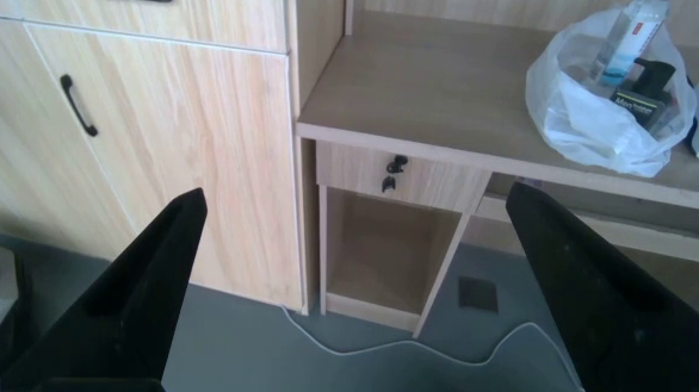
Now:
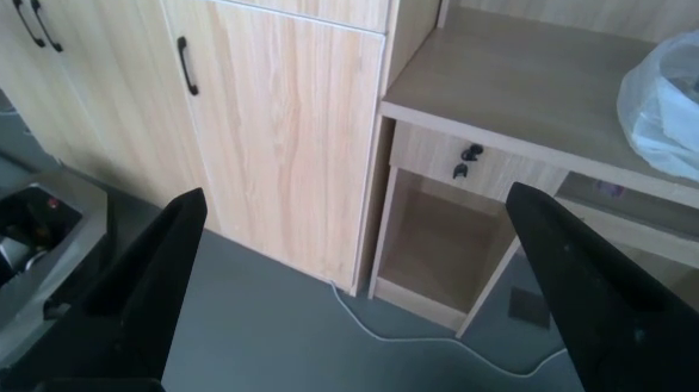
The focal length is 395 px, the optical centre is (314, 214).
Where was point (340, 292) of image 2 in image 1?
[292, 313]
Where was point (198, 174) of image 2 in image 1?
[116, 216]
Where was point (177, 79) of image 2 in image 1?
[69, 120]
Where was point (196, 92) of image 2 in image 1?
[94, 132]
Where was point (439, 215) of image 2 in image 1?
[379, 217]
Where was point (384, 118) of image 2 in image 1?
[303, 139]
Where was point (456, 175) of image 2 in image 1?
[385, 188]
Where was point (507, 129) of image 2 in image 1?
[427, 137]
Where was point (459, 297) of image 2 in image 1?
[411, 297]
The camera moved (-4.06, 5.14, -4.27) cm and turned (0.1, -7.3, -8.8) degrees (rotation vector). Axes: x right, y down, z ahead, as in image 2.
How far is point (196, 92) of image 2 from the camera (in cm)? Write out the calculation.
Same point in image 1: (94, 132)
Lens distortion: small
Corrected for the turn = (94, 132) rotated by (-0.1, 7.3, 8.8) degrees = (170, 110)
Parallax in x = 170 - 196 = -26 px
Pixels from centre = 170 - 314 = -144 px
Depth = (focal length · move right - pixels from centre · move ahead) / parallax = (395 · (-4.06) - (-144) · (-4.27)) / (-26) = (-1603.7 - 614.88) / (-26) = -2218.58 / (-26) = 85.3 cm
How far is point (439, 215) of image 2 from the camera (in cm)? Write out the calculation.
Same point in image 1: (379, 217)
Lens distortion: small
Corrected for the turn = (379, 217) rotated by (-0.1, 7.3, 8.8) degrees = (431, 232)
Parallax in y = 232 - 215 = 17 px
Pixels from centre = 232 - 214 = 18 px
Depth = (focal length · move down - pixels from centre · move ahead) / parallax = (395 · 5.14 - 18 · (-4.27)) / 17 = (2030.3 - (-76.86)) / 17 = 2107.16 / 17 = 124.0 cm
